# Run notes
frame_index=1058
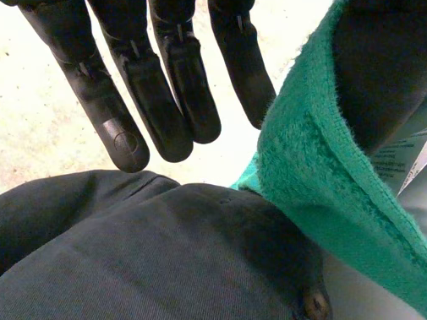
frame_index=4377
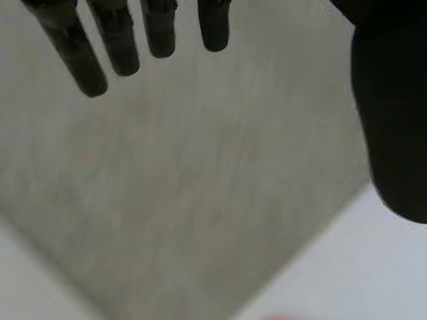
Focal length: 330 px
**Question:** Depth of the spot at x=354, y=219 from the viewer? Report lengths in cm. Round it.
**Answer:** 55 cm

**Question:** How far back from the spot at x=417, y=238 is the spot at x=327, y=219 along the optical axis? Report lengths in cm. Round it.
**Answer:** 22 cm

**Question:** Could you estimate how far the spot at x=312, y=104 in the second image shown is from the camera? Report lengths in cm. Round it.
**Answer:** 63 cm

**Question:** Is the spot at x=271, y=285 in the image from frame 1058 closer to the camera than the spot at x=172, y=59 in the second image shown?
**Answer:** Yes

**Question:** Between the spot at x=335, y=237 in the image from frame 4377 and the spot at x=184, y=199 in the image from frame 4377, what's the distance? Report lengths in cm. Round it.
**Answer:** 27 cm

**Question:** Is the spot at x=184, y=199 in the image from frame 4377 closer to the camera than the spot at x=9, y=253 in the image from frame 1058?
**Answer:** No

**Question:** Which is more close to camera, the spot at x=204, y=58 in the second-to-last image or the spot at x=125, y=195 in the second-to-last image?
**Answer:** The spot at x=125, y=195 in the second-to-last image

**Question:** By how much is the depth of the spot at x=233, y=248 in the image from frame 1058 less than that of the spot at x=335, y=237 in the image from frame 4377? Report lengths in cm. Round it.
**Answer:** 42 cm

